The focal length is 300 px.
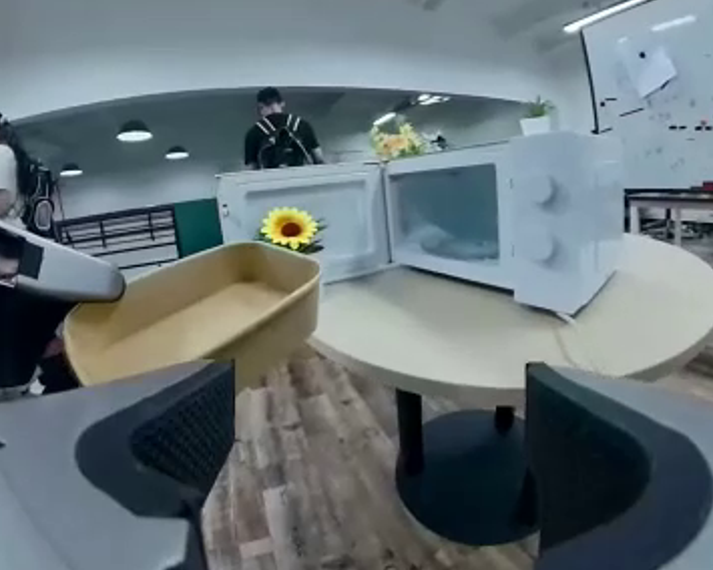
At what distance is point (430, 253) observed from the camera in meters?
0.618

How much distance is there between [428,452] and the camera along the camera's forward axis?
102.9 cm

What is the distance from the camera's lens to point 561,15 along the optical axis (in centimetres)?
262.0

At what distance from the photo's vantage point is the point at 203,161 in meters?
3.871

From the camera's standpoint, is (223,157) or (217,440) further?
(223,157)

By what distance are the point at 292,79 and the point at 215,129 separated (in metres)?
1.487

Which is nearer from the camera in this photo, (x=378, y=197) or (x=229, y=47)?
(x=378, y=197)

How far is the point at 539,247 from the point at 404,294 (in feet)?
0.850

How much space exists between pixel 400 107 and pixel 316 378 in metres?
4.099

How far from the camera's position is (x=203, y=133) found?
354.9cm

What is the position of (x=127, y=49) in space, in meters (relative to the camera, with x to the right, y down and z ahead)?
(-2.319, -2.160, 1.995)

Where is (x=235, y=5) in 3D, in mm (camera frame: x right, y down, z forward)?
(-1320, -2815, 2193)

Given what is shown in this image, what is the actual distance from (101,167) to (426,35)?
196.04 inches

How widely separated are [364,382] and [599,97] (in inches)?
74.14

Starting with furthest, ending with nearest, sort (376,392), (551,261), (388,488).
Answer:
(376,392)
(388,488)
(551,261)

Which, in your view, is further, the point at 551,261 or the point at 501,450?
the point at 501,450

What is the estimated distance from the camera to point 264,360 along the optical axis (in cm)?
18.9

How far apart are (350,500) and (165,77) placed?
353.3cm

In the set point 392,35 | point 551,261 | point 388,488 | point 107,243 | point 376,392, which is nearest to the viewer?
point 551,261

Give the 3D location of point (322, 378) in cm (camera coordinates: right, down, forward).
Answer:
(-17.7, 48.8, 159.6)

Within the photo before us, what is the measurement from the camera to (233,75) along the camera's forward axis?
2.514 metres

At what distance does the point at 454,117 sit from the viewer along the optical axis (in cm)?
421.1

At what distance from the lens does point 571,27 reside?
8.351 ft
